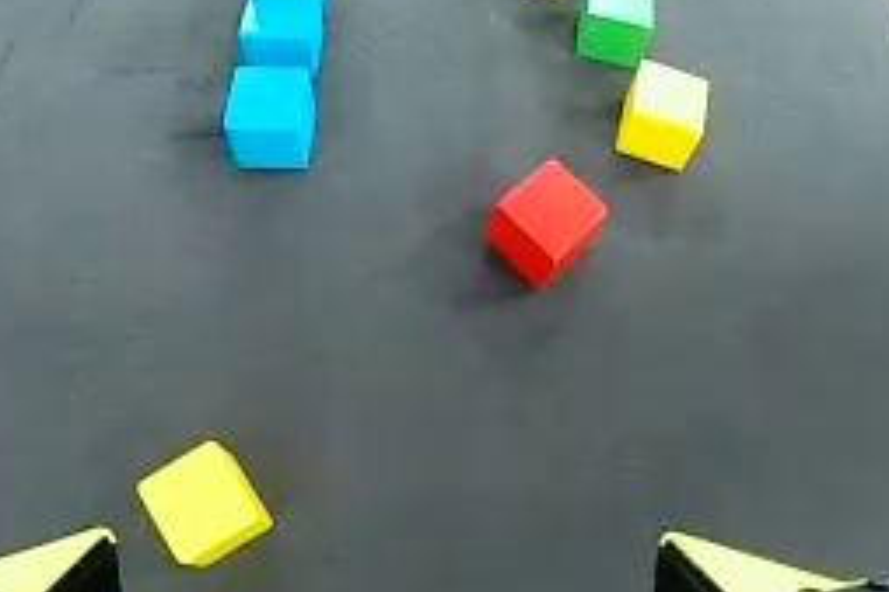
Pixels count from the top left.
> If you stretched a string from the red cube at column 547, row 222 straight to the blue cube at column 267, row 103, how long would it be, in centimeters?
11.6 cm
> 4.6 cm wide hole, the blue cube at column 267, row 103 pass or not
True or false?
true
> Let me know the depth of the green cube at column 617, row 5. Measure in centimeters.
29.8 cm
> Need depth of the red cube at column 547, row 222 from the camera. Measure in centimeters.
25.8 cm
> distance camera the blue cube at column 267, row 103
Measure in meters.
0.280 m
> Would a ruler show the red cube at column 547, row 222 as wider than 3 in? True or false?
false
